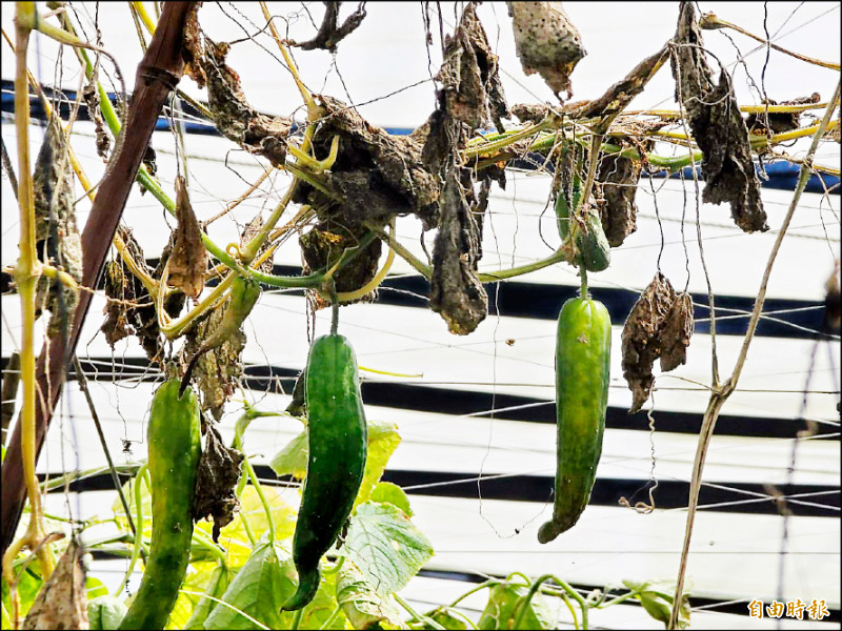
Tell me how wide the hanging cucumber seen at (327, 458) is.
Probably around 0.04 meters.
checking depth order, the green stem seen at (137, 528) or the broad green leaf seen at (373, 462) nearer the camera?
Pretty sure it's the green stem.
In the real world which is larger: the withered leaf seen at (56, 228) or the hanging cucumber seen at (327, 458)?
The hanging cucumber, at its longest.
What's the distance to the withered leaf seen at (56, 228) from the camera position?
I'd estimate 0.97 meters.
